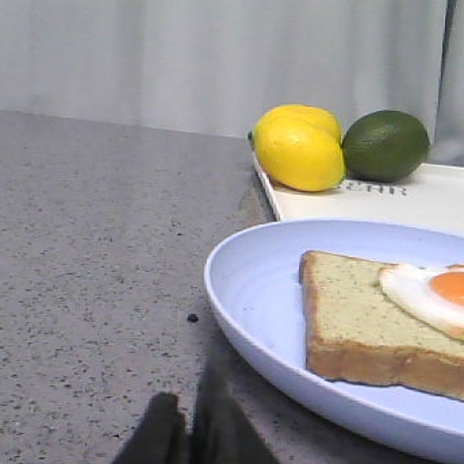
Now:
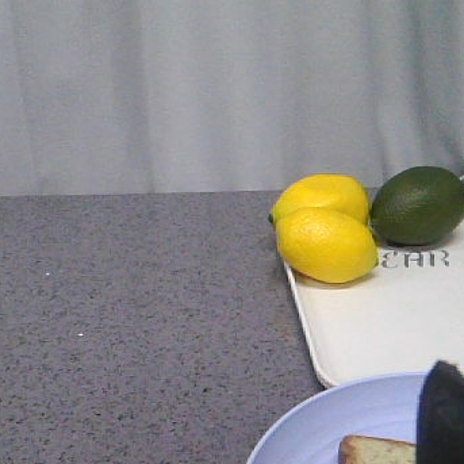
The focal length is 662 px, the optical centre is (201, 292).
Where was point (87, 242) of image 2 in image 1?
[74, 144]
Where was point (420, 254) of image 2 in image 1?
[381, 187]
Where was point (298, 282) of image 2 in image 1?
[271, 184]
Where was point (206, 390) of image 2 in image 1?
[180, 234]
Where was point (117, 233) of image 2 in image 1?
[102, 142]
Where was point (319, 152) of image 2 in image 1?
hidden
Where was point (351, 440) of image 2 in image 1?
[311, 252]
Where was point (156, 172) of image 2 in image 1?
[144, 106]
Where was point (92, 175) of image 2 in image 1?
[83, 99]
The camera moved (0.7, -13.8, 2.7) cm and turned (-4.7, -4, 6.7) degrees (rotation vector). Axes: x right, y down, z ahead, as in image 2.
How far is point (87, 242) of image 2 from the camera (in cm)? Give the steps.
In image 1: (74, 144)
Lens distortion: small
Without the rotation = (74, 144) rotated by (4.7, 4, -6.7) degrees = (99, 101)
Parallax in y = 101 − 242 = -141 px
Pixels from centre = 101 − 292 = -191 px
Depth = (focal length × move down − pixels from centre × move ahead) / parallax = (662 × (-13.8) − (-191) × 2.7) / (-141) = (-9135.6 − (-515.7)) / (-141) = -8619.9 / (-141) = 61.1 cm
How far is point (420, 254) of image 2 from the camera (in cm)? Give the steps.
In image 1: (381, 187)
Lens distortion: small
Without the rotation = (381, 187) rotated by (4.7, 4, -6.7) degrees = (418, 104)
Parallax in y = 104 − 254 = -150 px
Pixels from centre = 104 − 292 = -188 px
Depth = (focal length × move down − pixels from centre × move ahead) / parallax = (662 × (-13.8) − (-188) × 2.7) / (-150) = (-9135.6 − (-507.6)) / (-150) = -8628 / (-150) = 57.5 cm
